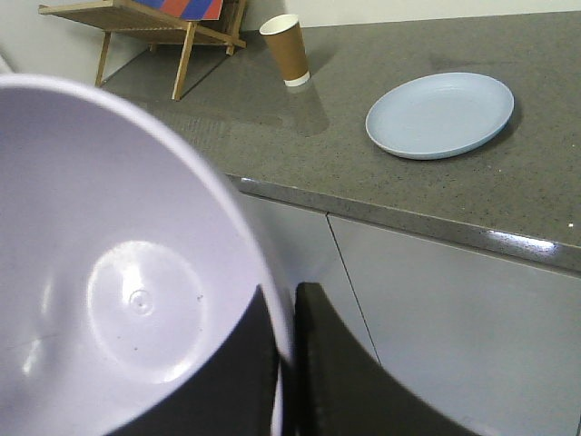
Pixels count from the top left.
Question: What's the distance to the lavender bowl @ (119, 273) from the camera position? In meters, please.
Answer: 0.161 m.

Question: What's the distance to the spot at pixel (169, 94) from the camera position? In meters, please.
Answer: 1.208 m.

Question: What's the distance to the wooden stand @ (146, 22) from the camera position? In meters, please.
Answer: 1.142 m.

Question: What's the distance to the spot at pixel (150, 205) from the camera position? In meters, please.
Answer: 0.148 m.

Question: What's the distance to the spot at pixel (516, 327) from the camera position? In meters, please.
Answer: 0.671 m.

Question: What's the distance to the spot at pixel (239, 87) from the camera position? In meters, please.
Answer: 1.096 m.

